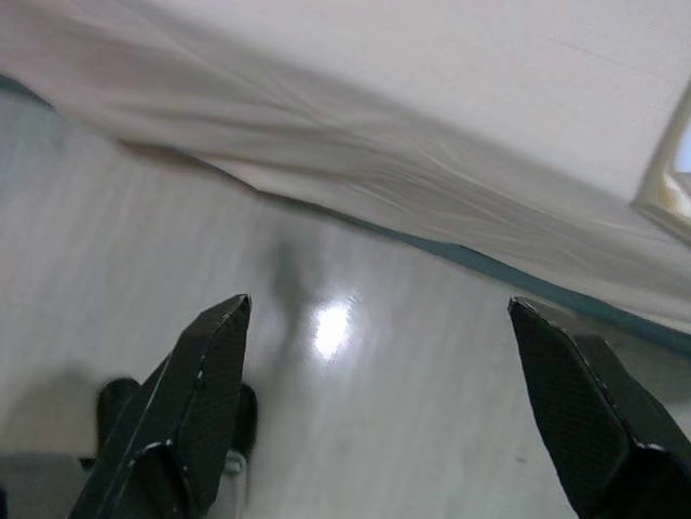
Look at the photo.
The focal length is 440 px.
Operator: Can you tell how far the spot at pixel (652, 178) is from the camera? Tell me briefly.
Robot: In camera coordinates, the spot at pixel (652, 178) has a depth of 21.9 centimetres.
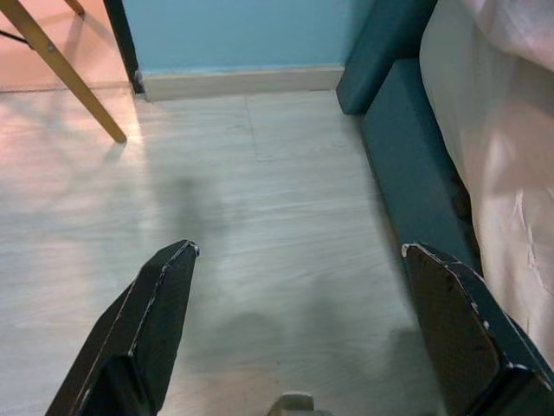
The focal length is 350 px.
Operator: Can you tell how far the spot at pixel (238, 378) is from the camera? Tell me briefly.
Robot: In camera coordinates, the spot at pixel (238, 378) has a depth of 55.6 centimetres.
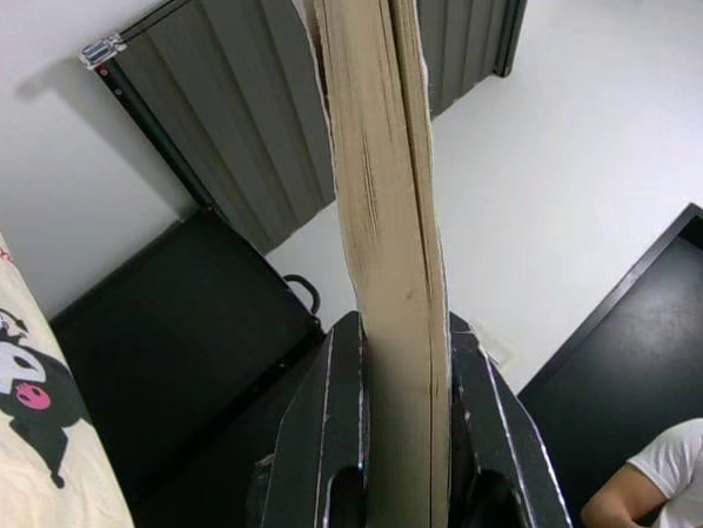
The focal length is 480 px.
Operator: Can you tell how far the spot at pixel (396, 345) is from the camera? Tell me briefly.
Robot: In camera coordinates, the spot at pixel (396, 345) has a depth of 7.9 centimetres.
